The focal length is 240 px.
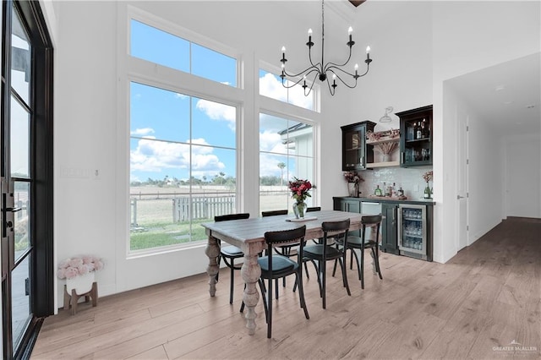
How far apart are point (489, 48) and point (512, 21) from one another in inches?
12.8

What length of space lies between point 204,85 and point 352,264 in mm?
3209

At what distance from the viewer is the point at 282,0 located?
13.1 feet

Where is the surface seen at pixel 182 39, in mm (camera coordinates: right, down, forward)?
(-1179, -1879, 3236)

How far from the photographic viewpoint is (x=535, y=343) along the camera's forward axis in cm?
180

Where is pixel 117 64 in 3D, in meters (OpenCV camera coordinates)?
(-1.69, -1.27, 2.68)

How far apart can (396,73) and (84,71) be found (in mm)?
4882

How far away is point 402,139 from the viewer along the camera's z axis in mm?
4238

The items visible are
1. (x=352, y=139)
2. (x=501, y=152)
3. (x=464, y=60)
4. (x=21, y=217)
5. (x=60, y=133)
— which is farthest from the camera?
(x=501, y=152)

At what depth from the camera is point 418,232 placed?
3855 mm

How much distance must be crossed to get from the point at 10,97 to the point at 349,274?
360 centimetres

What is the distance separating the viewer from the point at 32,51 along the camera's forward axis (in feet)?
7.02

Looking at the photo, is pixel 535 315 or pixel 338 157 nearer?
pixel 535 315

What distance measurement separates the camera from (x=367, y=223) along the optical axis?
2.88m

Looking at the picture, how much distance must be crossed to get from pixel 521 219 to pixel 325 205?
7.45 m

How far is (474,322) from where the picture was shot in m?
2.08

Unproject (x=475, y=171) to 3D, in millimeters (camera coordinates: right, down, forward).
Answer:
(4267, -185, 5047)

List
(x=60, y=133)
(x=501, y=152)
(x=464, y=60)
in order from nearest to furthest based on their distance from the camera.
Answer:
(x=60, y=133), (x=464, y=60), (x=501, y=152)

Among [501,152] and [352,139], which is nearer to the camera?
[352,139]

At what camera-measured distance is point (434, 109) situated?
3781mm

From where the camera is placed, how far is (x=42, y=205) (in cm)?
214

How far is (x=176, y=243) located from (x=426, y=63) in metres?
4.98

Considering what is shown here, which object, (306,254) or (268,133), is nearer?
(306,254)
